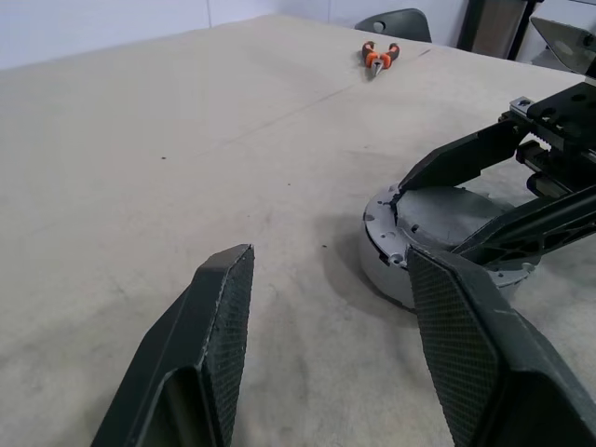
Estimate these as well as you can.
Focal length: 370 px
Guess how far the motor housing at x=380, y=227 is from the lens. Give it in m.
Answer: The motor housing at x=380, y=227 sits about 0.204 m away.
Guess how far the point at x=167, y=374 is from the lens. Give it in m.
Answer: The point at x=167, y=374 sits about 0.058 m away.
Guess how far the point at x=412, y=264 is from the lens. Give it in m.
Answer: The point at x=412, y=264 sits about 0.106 m away.
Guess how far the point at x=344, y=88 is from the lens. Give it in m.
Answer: The point at x=344, y=88 sits about 0.486 m away.
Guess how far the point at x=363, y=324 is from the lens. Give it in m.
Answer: The point at x=363, y=324 sits about 0.197 m away.
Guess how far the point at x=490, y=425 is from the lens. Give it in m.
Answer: The point at x=490, y=425 sits about 0.064 m away.
